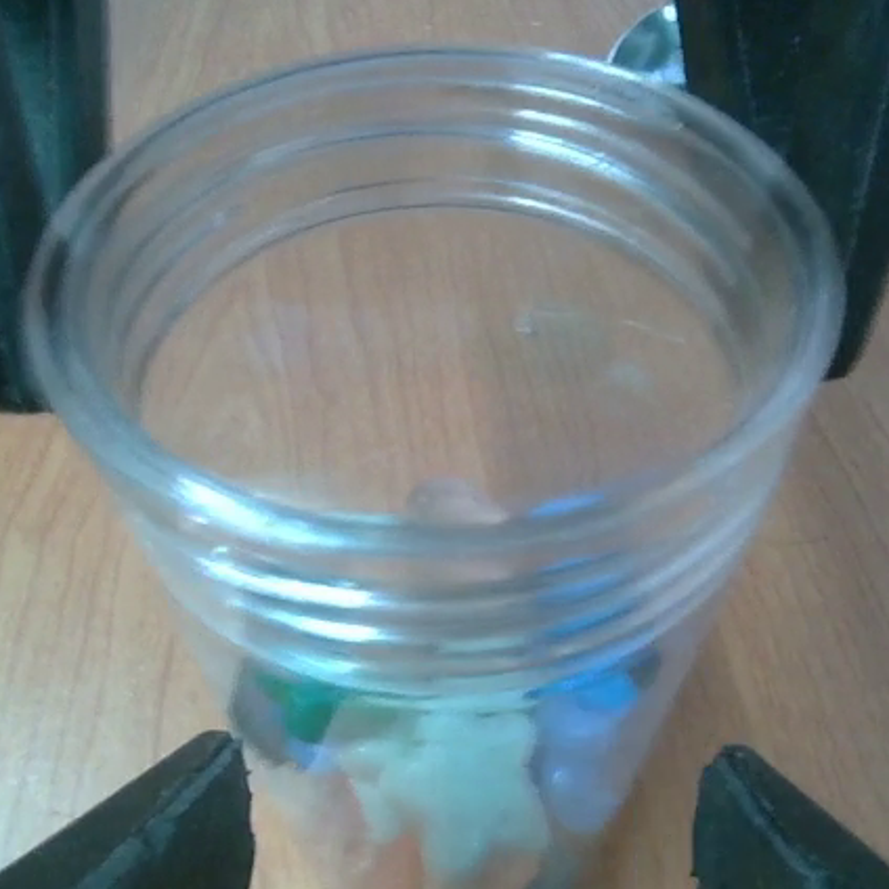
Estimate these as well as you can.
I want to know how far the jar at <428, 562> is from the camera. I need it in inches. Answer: 2.1 inches
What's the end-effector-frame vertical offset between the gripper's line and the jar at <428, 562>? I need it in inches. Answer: up by 1.8 inches
